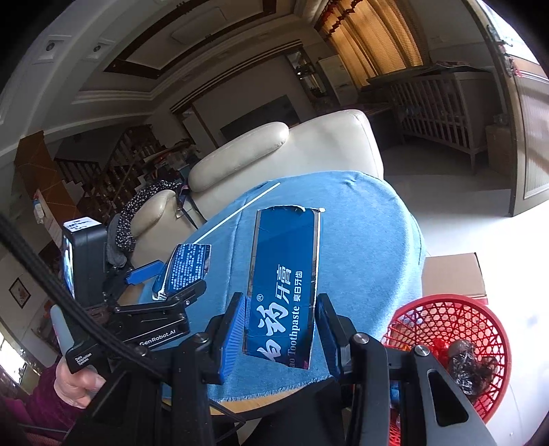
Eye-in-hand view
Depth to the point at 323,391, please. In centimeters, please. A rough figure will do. 23 centimeters
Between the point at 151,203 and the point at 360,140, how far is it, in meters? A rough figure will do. 1.11 meters
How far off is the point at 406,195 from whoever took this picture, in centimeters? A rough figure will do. 141 centimeters
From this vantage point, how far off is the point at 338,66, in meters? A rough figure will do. 3.17 meters
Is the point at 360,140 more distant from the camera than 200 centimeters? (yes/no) No
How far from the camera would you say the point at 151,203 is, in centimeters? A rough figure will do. 101 centimeters
